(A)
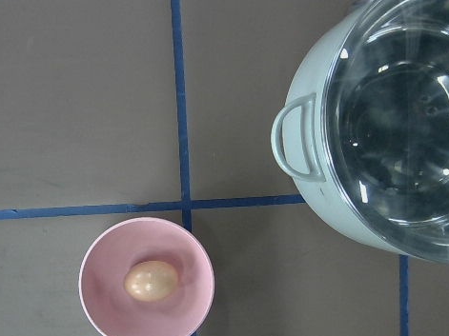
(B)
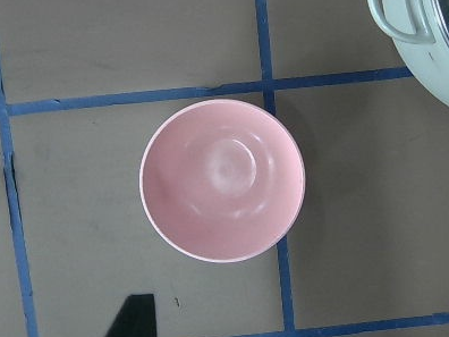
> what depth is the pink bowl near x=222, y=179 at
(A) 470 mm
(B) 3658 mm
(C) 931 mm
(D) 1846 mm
(A)
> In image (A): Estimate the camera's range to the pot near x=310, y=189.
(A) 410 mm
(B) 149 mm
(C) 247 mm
(A)
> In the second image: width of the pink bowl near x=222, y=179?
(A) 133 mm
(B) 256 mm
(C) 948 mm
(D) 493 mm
(A)
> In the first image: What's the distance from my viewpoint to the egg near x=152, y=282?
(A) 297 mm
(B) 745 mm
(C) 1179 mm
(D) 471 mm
(D)
